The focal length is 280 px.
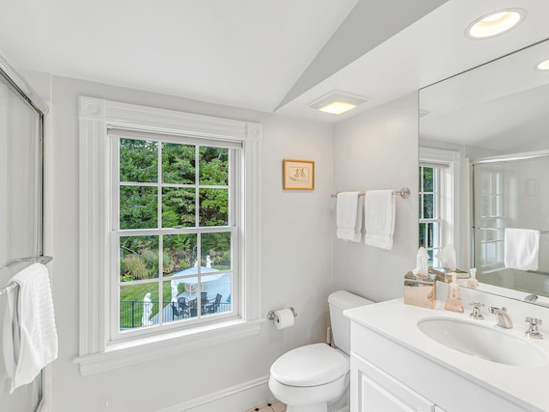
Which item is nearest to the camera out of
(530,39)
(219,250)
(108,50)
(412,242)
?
(530,39)

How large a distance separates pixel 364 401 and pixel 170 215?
147 centimetres

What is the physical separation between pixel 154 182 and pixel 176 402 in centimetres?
136

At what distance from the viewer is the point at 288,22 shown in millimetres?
1299

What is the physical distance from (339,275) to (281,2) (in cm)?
181

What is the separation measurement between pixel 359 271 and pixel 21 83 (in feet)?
6.93

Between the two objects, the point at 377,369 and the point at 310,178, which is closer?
the point at 377,369

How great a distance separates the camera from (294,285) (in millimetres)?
2135

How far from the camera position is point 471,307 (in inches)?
55.7

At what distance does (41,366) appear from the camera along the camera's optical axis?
1083 millimetres

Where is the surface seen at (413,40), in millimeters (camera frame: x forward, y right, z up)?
(1080, 533, 636)

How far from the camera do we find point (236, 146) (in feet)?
6.44

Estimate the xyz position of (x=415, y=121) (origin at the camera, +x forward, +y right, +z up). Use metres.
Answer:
(1.65, 0.82, 0.50)

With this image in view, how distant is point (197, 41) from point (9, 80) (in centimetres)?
77

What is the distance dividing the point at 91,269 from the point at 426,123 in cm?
202

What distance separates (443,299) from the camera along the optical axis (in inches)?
61.1

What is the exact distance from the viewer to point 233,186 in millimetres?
2027

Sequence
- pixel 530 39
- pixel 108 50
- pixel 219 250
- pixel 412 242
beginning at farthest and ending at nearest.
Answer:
pixel 219 250 > pixel 412 242 > pixel 108 50 > pixel 530 39

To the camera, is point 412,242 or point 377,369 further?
point 412,242

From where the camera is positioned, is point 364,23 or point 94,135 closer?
point 364,23

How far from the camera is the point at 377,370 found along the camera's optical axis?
4.05ft

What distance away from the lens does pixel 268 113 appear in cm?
203

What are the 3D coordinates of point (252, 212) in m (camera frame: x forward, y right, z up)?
(1.97, -0.15, -0.05)
